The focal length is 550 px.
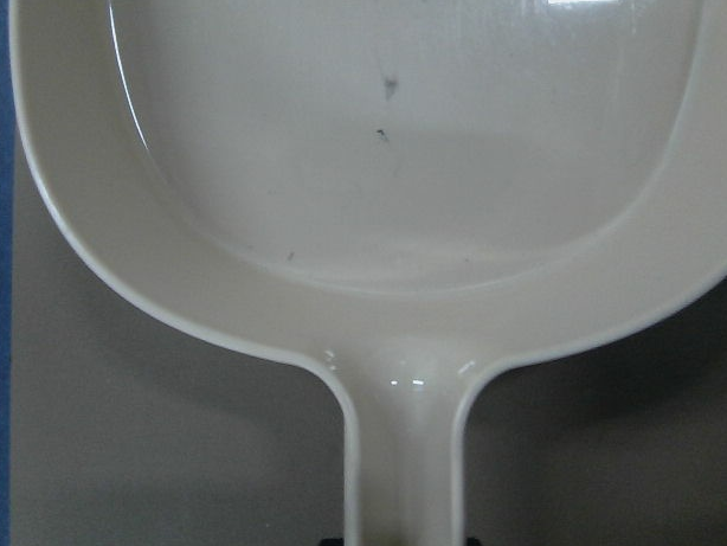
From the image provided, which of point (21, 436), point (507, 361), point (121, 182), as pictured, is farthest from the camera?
point (21, 436)

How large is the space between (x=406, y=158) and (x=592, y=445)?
0.397ft

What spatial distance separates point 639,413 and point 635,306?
67mm

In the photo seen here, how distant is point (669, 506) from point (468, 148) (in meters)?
0.145

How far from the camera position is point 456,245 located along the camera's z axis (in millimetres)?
187

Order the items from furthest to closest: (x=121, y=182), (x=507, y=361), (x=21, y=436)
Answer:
(x=21, y=436) → (x=121, y=182) → (x=507, y=361)

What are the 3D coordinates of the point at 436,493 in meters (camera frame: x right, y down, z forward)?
(0.018, 0.056, 0.139)

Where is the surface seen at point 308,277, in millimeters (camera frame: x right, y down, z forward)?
(-19, 2, 189)

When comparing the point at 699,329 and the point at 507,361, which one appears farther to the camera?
the point at 699,329

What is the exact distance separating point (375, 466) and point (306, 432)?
7.0 centimetres

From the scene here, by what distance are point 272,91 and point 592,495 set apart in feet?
0.595

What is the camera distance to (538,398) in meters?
0.197

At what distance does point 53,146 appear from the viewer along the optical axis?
16.9 centimetres

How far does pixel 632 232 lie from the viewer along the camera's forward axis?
0.570 ft

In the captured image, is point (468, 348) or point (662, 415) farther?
point (662, 415)

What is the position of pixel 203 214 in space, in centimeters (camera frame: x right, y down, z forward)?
(-5.6, -2.0, 19.4)

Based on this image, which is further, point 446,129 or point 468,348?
point 446,129

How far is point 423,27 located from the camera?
183mm

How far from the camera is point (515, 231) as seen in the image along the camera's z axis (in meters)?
0.186

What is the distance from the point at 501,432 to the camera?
198 mm

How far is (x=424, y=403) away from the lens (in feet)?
0.482

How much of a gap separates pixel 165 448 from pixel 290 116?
0.431ft

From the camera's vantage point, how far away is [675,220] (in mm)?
164
